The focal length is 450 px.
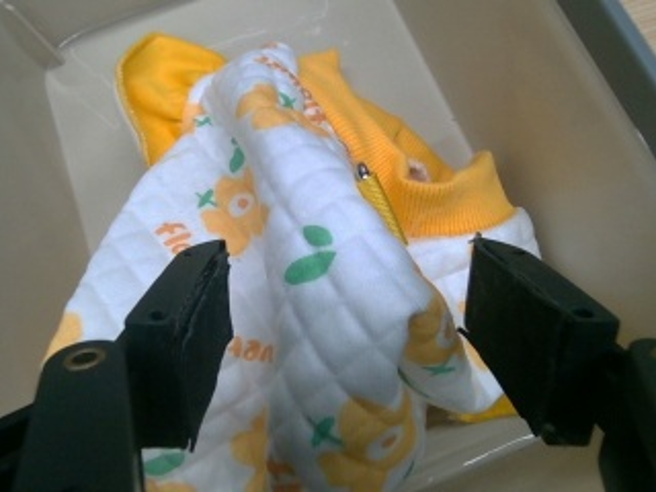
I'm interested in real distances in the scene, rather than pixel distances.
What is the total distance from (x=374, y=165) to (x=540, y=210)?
0.067 m

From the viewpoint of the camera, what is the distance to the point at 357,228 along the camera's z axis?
3.71 inches

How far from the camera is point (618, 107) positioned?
0.124 metres

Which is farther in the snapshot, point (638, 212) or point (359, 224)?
point (638, 212)

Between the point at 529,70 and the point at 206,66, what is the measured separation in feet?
0.407

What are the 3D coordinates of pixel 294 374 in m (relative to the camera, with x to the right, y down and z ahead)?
(-0.007, 0.027, 0.093)

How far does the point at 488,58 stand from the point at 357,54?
2.69 inches

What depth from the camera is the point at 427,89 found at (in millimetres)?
210

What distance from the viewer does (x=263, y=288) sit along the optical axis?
13.3 centimetres

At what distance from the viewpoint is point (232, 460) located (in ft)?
0.410

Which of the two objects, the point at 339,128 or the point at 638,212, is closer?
the point at 638,212

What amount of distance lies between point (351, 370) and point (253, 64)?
0.105 m

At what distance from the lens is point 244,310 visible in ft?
0.428

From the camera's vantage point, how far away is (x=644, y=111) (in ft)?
0.389

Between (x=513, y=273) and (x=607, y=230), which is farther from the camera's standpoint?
(x=607, y=230)

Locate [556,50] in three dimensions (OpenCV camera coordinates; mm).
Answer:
(68, -59, 136)

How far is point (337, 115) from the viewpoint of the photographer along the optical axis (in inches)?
6.18

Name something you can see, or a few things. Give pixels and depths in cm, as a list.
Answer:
- crumpled white quilted garment (310, 277): 9.4 cm
